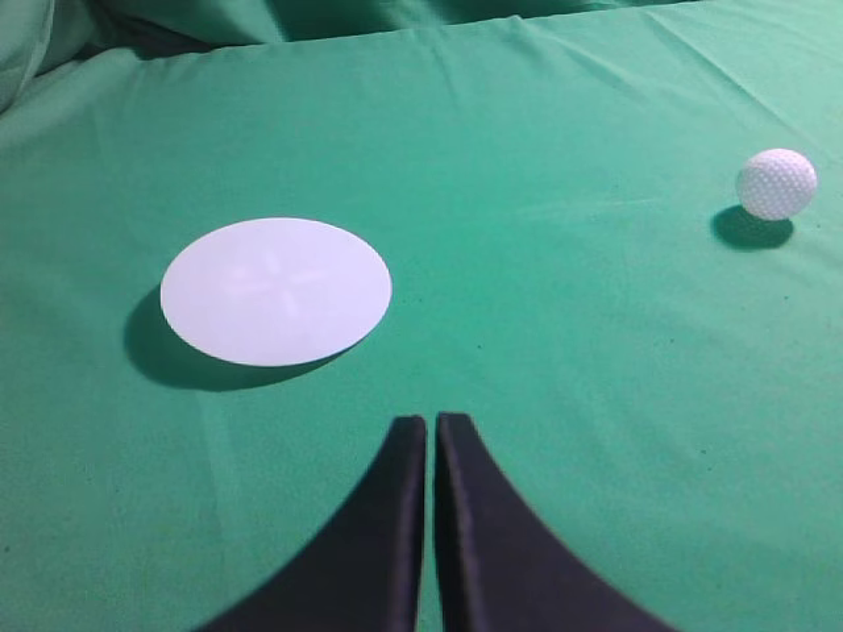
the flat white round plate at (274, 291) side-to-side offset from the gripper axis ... left: 3.2 inches
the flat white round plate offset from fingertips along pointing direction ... 8.6 inches
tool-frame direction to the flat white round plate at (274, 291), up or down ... down
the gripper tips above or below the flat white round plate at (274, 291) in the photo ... below
